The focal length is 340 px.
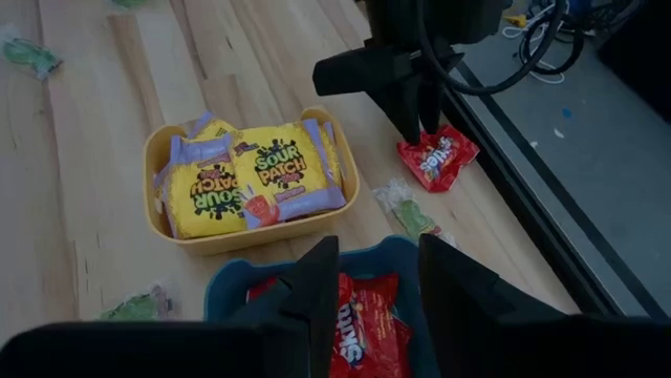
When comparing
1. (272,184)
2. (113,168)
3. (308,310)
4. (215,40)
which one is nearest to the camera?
(308,310)

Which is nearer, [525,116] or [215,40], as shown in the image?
[215,40]

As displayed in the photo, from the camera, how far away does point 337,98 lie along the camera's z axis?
0.384m

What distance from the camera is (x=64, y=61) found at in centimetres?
35.0

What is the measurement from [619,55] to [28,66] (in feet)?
8.198

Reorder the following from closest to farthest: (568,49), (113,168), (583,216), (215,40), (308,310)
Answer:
(308,310) → (113,168) → (215,40) → (583,216) → (568,49)

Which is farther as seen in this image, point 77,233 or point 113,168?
point 113,168

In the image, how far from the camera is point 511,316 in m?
0.058

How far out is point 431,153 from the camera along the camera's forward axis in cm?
34.4

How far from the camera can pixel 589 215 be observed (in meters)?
1.415

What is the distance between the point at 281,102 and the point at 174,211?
0.177 m

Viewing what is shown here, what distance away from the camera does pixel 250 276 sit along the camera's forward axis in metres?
0.249

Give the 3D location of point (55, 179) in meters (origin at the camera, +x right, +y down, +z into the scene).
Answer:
(-0.243, -0.010, 0.290)

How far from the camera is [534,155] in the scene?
153.1cm

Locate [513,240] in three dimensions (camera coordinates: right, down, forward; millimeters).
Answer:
(170, 48, 332)

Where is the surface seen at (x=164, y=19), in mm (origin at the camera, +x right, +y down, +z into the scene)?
(-207, -203, 401)

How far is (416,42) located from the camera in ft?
0.903

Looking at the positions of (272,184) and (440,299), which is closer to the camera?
(440,299)

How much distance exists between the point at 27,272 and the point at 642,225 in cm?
192.0

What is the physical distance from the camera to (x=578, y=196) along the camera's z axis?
1.455 m

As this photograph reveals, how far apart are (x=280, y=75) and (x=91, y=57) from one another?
0.198 m

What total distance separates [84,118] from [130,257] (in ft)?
0.503

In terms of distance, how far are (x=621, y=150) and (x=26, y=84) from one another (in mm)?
2107
